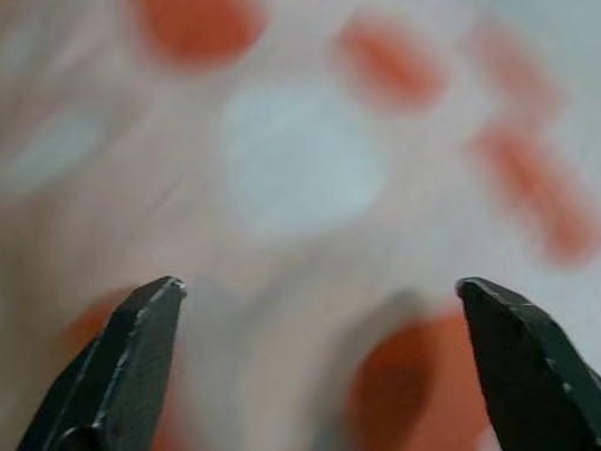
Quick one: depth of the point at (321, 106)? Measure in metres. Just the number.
0.167
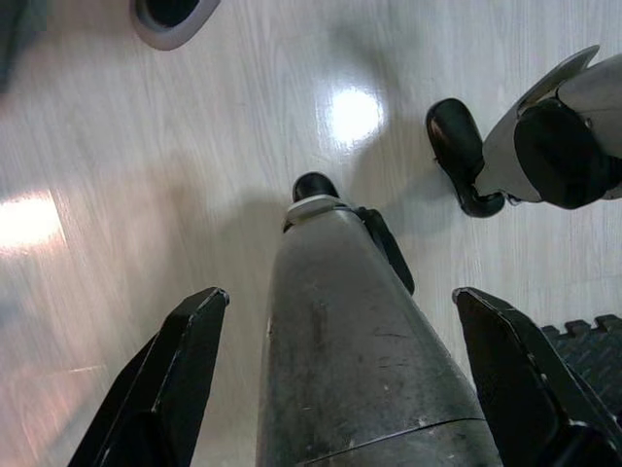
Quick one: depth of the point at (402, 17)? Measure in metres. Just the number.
0.552
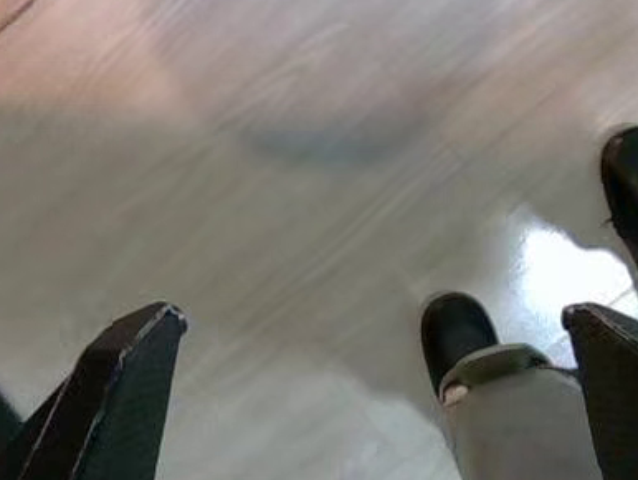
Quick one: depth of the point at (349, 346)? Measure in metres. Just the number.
0.636
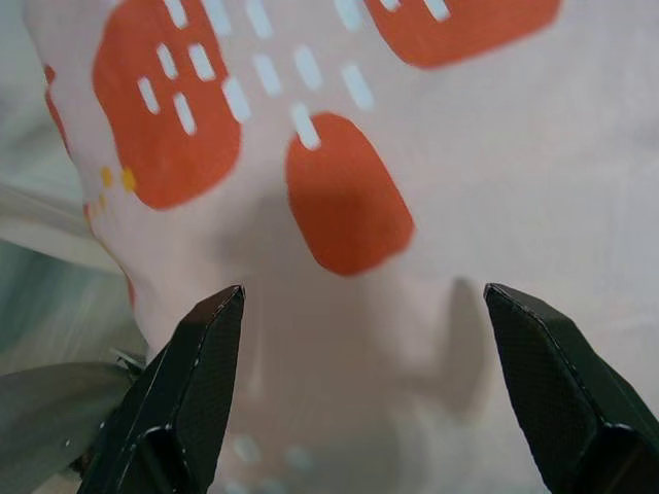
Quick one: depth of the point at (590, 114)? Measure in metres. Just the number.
0.119
